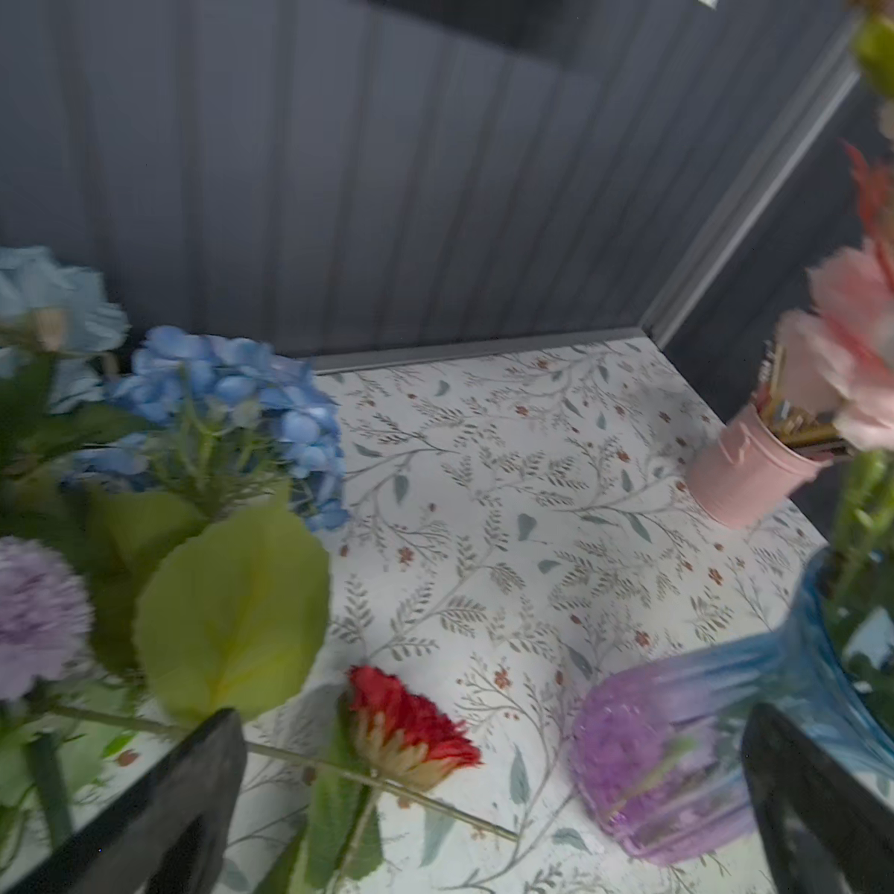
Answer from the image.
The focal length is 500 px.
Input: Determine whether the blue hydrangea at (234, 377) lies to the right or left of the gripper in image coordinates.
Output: Left
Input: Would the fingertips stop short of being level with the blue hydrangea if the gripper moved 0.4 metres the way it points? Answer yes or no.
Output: No
